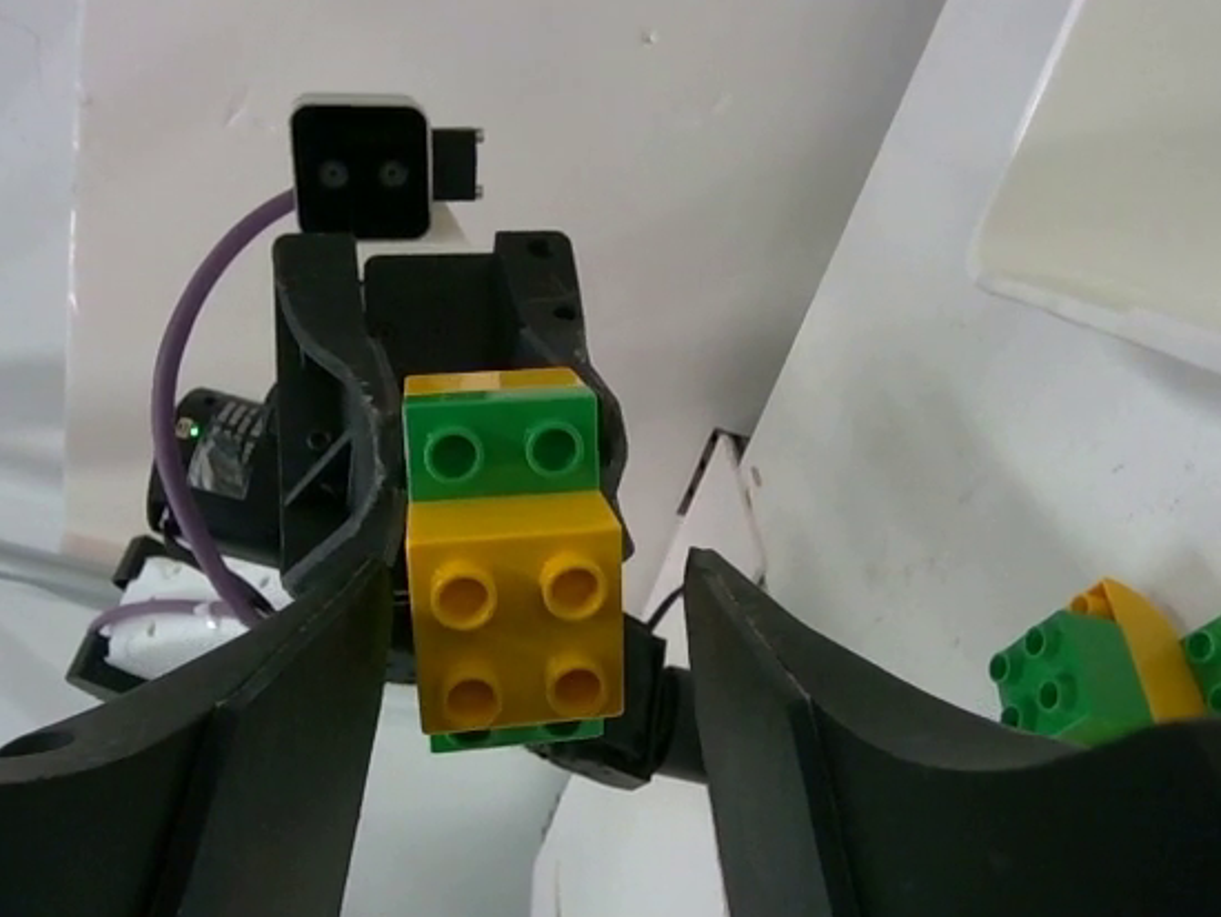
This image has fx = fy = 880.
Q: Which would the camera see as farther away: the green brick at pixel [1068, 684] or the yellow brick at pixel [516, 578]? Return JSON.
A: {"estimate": "green brick"}
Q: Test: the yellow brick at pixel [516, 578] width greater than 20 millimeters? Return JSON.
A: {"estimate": true}
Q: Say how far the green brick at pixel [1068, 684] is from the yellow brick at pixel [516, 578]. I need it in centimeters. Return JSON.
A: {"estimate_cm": 17.3}
